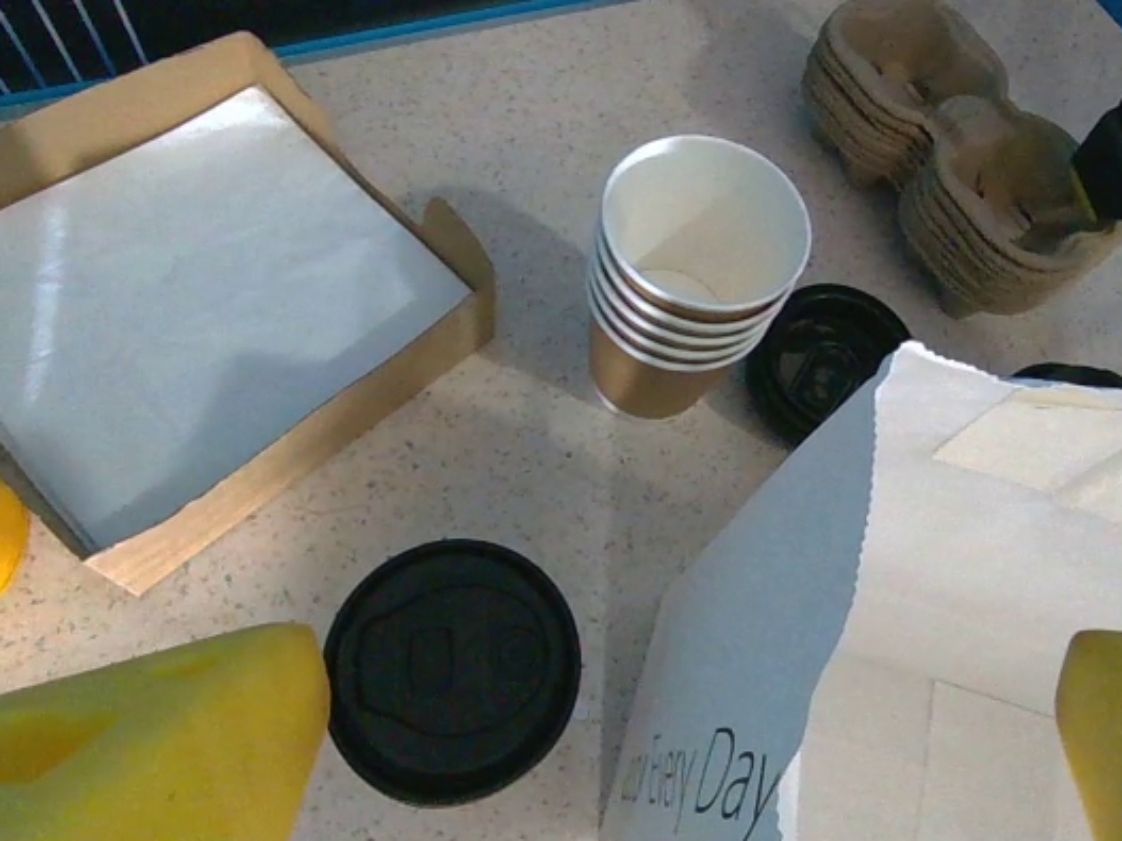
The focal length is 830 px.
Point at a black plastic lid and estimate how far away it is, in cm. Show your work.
Position in the image: (452, 656)
Endpoints: (452, 541), (452, 803)
Apparent size = 803 − 541 = 262 px
Real size ≈ 8.6 cm
Distance = focal length × real size ÷ apparent size = 830 × 8.6 ÷ 262 = 27.2 cm
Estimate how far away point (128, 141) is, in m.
0.438
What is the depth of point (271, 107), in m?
0.467
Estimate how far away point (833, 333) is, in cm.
46.2
